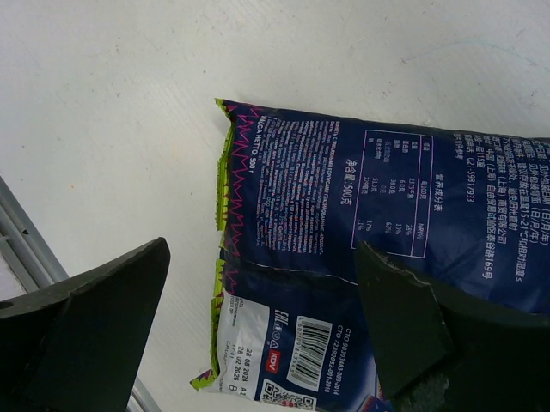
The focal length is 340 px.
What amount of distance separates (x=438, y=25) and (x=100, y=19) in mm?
238

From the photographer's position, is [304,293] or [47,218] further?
[47,218]

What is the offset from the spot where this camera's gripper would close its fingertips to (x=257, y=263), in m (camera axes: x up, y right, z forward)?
(-0.012, -0.004, 0.037)

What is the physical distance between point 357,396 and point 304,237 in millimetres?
85

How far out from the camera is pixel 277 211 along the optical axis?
18.0cm

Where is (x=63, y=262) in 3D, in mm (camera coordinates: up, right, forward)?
(-43, -177, 278)

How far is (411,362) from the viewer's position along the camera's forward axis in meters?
0.091

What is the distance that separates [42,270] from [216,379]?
19.4 cm

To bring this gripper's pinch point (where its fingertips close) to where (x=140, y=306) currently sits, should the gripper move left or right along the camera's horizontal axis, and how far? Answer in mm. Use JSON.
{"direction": "left", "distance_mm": 41}

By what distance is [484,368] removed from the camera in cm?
6.0

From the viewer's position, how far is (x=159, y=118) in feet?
0.806

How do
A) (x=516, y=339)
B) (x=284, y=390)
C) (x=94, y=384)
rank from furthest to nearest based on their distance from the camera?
(x=284, y=390) → (x=94, y=384) → (x=516, y=339)

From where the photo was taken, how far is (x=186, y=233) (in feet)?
0.813

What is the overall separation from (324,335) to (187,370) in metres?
0.136

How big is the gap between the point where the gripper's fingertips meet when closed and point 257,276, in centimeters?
4.2

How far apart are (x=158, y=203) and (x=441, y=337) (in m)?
0.219

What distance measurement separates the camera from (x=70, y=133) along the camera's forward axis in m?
0.266

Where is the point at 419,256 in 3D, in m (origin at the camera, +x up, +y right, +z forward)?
(-0.021, 0.067, 0.155)

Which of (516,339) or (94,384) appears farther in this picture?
(94,384)

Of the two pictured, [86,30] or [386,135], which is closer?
[386,135]

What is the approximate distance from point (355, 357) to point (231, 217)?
0.329 ft

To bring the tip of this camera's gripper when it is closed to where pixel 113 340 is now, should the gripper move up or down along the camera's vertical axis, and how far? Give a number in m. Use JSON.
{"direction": "down", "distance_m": 0.022}

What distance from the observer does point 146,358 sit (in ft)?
0.870

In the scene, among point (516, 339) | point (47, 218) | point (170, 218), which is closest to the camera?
point (516, 339)

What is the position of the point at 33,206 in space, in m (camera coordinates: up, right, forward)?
(0.004, -0.204, 0.281)

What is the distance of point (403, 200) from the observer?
16.1cm

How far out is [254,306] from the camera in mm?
188
